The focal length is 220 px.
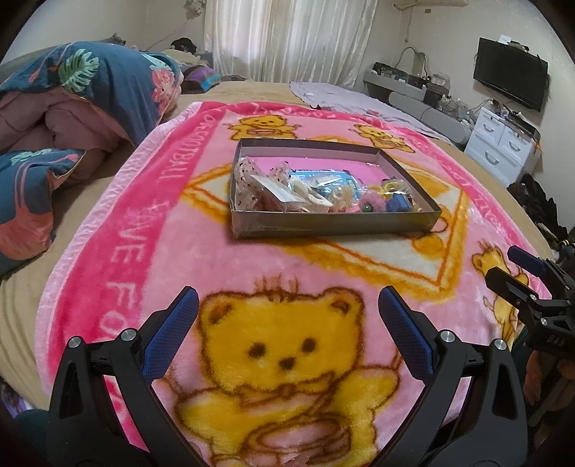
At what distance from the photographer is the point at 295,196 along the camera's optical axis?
0.263 m

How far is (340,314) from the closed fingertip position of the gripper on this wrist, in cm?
8.6

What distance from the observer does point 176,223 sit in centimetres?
25.7

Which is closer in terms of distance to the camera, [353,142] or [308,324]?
[308,324]

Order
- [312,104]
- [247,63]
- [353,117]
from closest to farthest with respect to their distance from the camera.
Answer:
1. [353,117]
2. [312,104]
3. [247,63]

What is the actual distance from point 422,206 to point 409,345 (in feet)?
1.032

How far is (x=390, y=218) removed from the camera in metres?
0.259

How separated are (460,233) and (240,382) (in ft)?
1.301

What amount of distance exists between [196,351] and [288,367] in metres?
0.074

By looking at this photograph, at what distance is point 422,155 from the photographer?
568 millimetres

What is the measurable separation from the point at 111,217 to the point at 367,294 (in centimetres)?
35.4

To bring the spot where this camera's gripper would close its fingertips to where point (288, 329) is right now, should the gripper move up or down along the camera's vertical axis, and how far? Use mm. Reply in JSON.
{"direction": "down", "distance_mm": 49}

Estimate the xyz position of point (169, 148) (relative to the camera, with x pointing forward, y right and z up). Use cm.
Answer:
(41.3, -25.6, 17.5)

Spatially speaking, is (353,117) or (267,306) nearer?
(267,306)

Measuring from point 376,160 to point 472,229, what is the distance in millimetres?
256

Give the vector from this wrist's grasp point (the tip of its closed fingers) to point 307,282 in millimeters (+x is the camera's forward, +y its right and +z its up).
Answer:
(81, 20, -18)

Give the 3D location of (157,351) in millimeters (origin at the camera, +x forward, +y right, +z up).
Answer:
(64, -49, -47)

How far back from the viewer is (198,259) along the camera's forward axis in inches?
8.62

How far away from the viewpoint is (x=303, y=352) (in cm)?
15.6

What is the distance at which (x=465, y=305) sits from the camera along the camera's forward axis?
0.634 feet

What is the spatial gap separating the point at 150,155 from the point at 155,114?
12.5 cm

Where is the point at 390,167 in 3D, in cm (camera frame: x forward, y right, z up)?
(40.8, 21.1, 12.5)

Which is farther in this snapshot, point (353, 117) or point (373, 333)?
point (353, 117)

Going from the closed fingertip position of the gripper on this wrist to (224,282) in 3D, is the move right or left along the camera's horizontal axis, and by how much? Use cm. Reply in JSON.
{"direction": "left", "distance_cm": 5.9}

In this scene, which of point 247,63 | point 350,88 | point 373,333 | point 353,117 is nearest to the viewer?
point 373,333

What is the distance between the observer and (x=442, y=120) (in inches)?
56.26

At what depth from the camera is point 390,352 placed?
0.156 m
